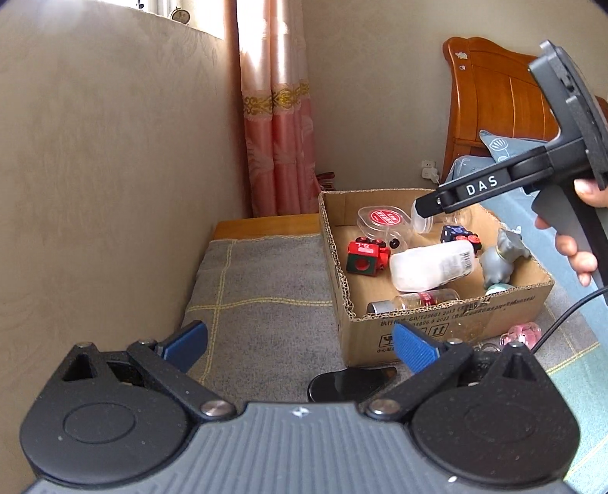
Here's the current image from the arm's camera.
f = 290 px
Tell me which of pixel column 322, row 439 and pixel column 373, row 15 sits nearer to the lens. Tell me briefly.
Pixel column 322, row 439.
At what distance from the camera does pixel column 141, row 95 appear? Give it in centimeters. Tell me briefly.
Estimated at 23.3 cm.
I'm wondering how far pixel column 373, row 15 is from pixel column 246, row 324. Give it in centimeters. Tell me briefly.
Best guess: 140.2 cm.
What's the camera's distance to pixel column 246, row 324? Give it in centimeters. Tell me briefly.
About 30.5 cm from the camera.
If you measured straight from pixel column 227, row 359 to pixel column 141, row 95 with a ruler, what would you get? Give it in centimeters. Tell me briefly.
Roughly 29.0 cm.
